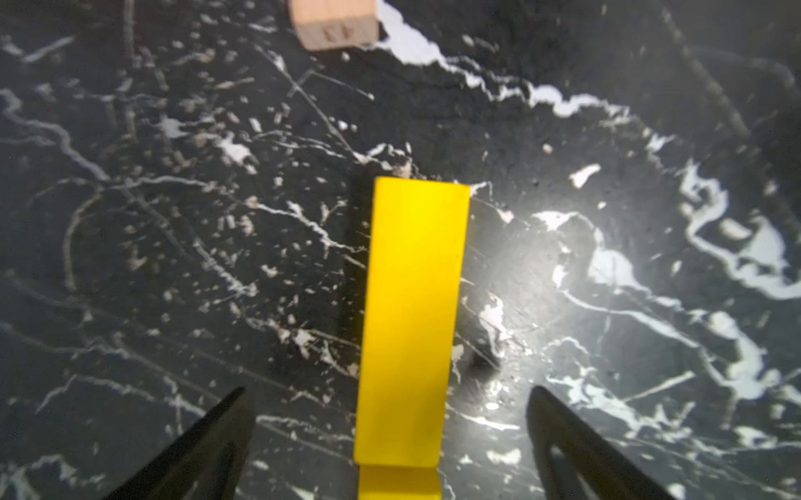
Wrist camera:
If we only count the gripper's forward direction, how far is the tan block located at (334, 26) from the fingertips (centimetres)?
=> 4.0
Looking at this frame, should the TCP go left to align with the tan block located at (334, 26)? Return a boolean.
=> True
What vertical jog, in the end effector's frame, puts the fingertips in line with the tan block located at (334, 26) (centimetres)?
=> 10.4 up
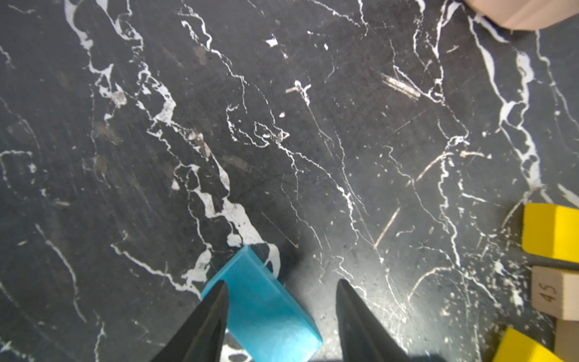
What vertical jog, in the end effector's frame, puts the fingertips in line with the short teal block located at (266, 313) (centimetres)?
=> 1.1 down
